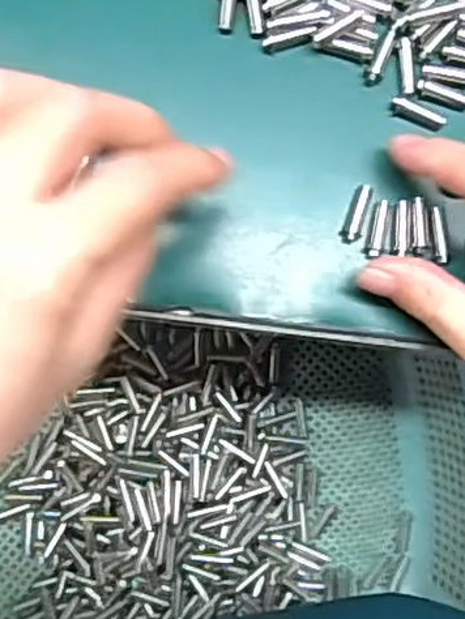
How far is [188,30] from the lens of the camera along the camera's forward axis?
0.298 m

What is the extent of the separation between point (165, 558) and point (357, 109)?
0.785 ft

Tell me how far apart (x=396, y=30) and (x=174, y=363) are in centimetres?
20.2

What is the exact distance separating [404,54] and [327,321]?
105 mm

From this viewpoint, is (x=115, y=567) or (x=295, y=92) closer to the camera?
(x=295, y=92)

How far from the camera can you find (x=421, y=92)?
0.972 ft

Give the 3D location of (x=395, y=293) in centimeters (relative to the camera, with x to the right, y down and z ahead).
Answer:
(5.7, -0.6, 27.3)

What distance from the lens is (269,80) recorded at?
0.300m

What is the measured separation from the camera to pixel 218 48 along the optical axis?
0.299 meters

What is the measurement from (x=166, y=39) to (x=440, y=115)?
10.7 centimetres

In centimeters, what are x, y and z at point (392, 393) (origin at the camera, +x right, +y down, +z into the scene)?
(8.6, 4.5, 42.0)

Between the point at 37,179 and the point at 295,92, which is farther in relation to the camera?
the point at 295,92

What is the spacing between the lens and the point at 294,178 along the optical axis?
29.5cm

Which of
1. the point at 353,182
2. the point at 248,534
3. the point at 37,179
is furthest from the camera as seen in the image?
the point at 248,534

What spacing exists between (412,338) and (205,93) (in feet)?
0.393

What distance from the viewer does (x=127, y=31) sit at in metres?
0.298

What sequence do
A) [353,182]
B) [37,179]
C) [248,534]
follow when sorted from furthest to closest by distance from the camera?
[248,534]
[353,182]
[37,179]

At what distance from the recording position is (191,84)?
11.74 inches

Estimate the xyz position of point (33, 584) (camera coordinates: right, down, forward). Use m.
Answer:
(-0.103, 0.143, 0.424)

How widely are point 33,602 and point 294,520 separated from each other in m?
0.143

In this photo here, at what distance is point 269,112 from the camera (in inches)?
11.72

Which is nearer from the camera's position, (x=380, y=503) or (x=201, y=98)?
(x=201, y=98)

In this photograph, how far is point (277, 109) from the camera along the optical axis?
0.981ft
